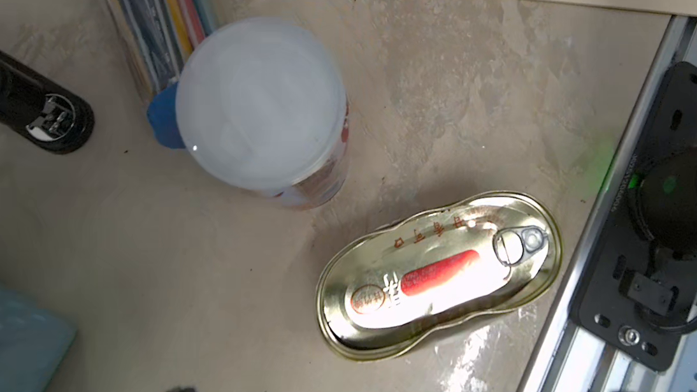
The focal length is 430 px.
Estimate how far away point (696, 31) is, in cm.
32.9
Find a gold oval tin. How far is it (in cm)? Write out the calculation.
Location: (469, 259)
Endpoints: (318, 319), (556, 225)
Size in pixels = sqrt((556 - 318)**2 + (319 - 225)**2) = 256 px
True size ~ 14.4 cm
Depth = focal length * true size / size in pixels = 430 * 14.4 / 256 = 24.2 cm
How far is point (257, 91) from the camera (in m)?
0.161
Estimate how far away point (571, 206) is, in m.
0.297
